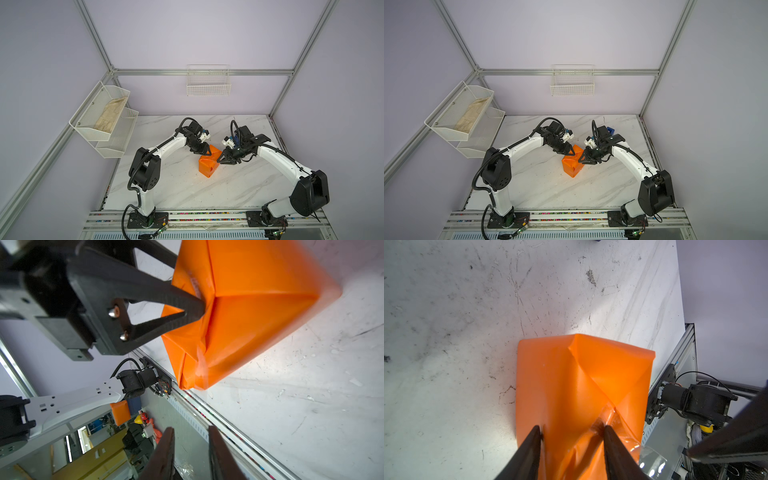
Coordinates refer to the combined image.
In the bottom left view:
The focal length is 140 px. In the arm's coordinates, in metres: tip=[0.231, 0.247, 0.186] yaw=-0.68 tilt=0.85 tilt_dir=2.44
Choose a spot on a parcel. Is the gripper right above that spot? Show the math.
Parcel: pixel (249, 302)
Where the gripper would land: (275, 357)
Error right in the image ≈ 0.011 m (measured parallel to the ground, though from here the point appears left of the landing spot)
Error up in the image ≈ 0.079 m
Image right, in the arm's axes = (cos(yaw), sin(yaw)) = (cos(-0.68), sin(-0.68)) = (0.778, -0.629)
Image up, in the arm's axes = (-sin(yaw), cos(yaw)) = (0.629, 0.778)
Move = error right × image right + error up × image up = 0.011 × (0.778, -0.629) + 0.079 × (0.629, 0.778) = (0.058, 0.055) m
Target = tip + move = (0.231, 0.247) + (0.058, 0.055) = (0.289, 0.302) m
Distance to move = √(0.058² + 0.055²) = 0.080 m
Lined up (within 0.02 m)? 0.080 ≥ 0.02, so no
